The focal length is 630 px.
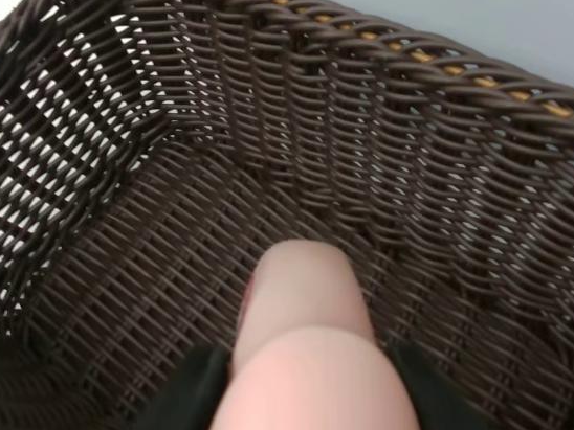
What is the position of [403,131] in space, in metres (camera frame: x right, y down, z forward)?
(0.043, -0.031, 0.235)

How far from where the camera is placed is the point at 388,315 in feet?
0.880

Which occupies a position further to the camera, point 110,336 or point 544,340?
point 110,336

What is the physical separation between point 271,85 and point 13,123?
0.357 feet

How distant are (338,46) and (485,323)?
128 mm

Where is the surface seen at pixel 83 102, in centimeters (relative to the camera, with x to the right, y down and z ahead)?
(-9.1, -5.1, 28.5)

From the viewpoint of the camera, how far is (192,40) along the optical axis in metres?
0.272

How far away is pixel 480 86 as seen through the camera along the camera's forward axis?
8.29 inches

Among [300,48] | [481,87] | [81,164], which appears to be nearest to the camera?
[481,87]

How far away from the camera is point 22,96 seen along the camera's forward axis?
0.264 meters

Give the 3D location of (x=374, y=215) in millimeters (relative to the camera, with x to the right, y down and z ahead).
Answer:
(39, 0, 280)

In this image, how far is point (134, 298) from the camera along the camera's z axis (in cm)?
29.1

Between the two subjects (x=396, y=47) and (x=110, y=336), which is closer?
(x=396, y=47)

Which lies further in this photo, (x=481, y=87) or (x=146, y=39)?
(x=146, y=39)

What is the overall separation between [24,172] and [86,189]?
0.033m

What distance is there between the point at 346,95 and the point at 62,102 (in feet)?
0.414

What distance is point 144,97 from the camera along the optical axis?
1.002ft

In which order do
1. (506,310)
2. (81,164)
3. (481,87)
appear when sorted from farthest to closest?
(81,164) > (506,310) > (481,87)

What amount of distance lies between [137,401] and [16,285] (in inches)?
3.19

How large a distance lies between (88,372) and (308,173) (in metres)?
0.130

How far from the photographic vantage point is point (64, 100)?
279 millimetres

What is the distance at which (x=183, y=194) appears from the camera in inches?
12.32

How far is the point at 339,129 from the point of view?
25.4 cm
